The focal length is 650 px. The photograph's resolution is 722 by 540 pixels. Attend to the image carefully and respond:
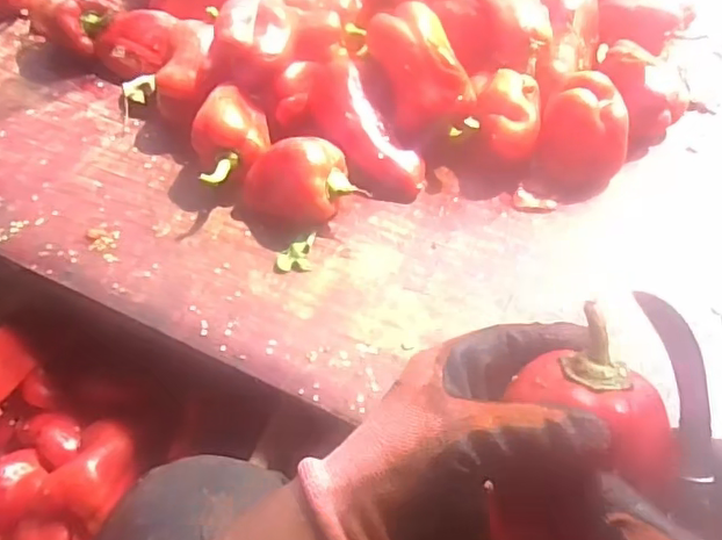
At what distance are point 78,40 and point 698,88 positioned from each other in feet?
2.338

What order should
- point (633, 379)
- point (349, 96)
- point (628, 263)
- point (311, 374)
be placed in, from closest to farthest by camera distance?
point (633, 379) → point (311, 374) → point (628, 263) → point (349, 96)

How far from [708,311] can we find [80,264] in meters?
0.559

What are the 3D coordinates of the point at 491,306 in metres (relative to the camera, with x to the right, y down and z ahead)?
(0.113, 0.031, 0.557)

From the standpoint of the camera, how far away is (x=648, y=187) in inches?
24.85

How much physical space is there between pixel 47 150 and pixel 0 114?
0.100 metres

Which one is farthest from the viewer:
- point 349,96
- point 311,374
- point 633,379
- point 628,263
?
point 349,96

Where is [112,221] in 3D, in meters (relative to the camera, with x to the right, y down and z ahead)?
(-0.242, -0.048, 0.640)

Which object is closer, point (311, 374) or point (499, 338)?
point (499, 338)

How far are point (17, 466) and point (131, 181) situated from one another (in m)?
0.288

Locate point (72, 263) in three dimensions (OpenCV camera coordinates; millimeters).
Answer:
(-267, -7, 611)

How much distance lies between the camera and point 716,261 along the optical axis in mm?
575

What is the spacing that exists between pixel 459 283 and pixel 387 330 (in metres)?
0.078

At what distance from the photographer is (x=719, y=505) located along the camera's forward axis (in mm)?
294

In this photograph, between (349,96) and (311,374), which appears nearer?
(311,374)

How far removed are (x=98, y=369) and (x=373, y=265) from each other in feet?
1.027

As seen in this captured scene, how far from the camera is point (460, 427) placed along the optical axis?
0.953 feet

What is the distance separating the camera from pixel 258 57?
2.055 ft

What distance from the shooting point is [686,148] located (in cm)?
65.9

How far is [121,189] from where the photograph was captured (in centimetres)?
66.2

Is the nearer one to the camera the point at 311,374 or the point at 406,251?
the point at 311,374

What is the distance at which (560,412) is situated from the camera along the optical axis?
29.0 cm

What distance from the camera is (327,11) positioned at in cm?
70.0
